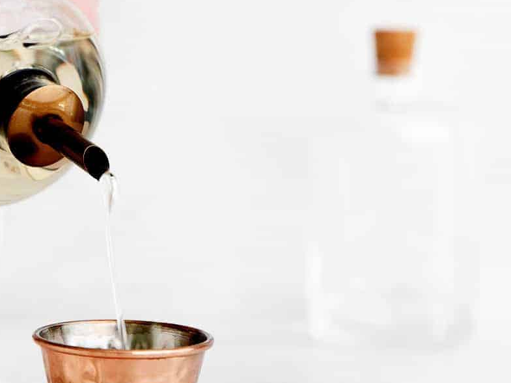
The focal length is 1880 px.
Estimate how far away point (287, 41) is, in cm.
81.9
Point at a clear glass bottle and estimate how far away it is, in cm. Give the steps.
Pixel: (388, 217)
Endpoints: (383, 343), (398, 30)
Apparent size = √((398 - 383)² + (343 - 30)²) = 313 px
True size ≈ 13.5 cm
Distance = focal length × true size / apparent size = 1880 × 13.5 / 313 = 81.1 cm
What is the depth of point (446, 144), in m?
0.81
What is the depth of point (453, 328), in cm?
80.5
